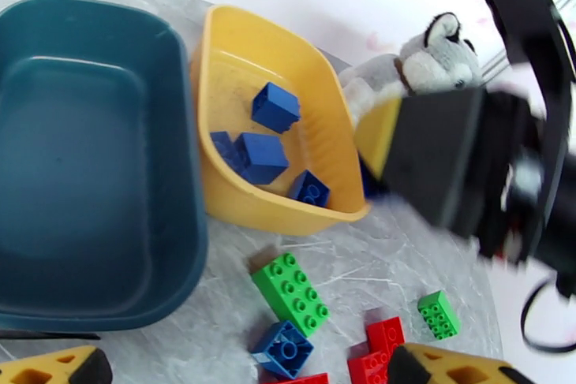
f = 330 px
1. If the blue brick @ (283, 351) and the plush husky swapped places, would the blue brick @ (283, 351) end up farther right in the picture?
yes
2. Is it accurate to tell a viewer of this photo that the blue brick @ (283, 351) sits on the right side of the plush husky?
no
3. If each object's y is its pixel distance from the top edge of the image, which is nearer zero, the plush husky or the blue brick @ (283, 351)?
the plush husky
